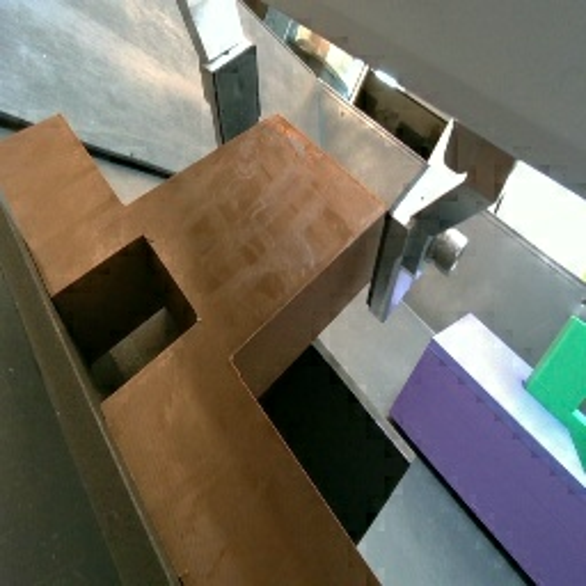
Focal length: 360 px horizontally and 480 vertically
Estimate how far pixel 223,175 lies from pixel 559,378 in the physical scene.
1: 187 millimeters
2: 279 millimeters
2
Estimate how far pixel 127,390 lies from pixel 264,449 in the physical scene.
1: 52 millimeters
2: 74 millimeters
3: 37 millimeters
3
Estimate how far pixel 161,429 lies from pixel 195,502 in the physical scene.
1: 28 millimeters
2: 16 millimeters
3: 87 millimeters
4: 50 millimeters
2
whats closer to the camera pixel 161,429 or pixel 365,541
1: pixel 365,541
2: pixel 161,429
2
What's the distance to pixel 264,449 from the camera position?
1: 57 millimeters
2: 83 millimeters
2
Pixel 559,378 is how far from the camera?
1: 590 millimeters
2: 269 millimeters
2
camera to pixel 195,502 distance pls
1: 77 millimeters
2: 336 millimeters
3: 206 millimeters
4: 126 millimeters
1
